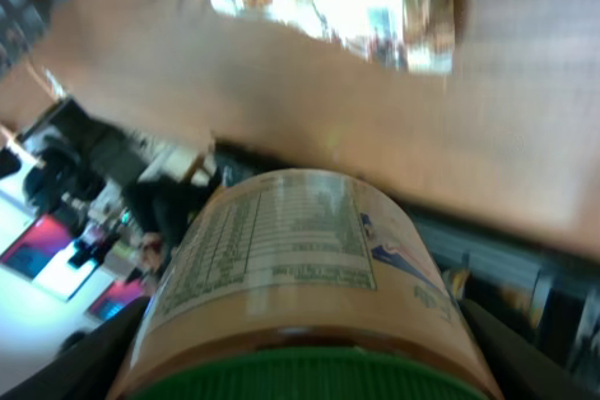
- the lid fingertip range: 1.5 inches.
